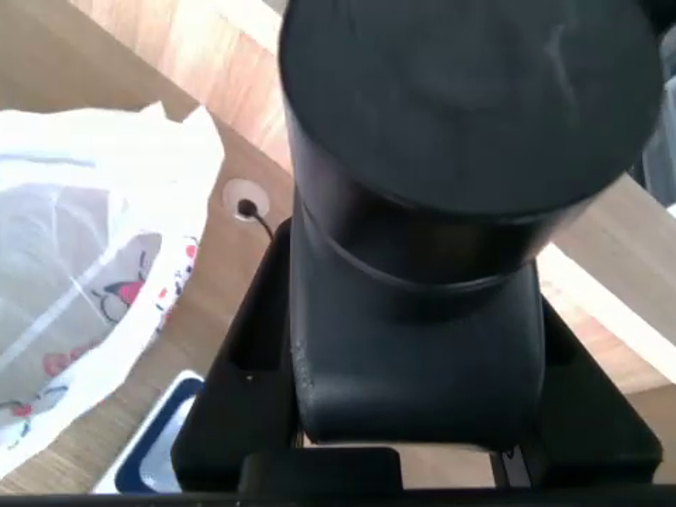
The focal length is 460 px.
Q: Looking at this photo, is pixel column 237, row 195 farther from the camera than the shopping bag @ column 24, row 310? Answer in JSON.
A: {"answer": true}
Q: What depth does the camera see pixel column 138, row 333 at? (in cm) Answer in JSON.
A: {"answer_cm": 33}
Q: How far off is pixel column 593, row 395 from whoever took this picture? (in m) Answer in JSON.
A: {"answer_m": 0.08}
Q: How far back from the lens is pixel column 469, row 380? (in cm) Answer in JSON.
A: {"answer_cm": 7}
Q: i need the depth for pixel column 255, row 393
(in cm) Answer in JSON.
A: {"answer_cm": 8}
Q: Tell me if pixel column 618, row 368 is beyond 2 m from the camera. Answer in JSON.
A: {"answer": false}
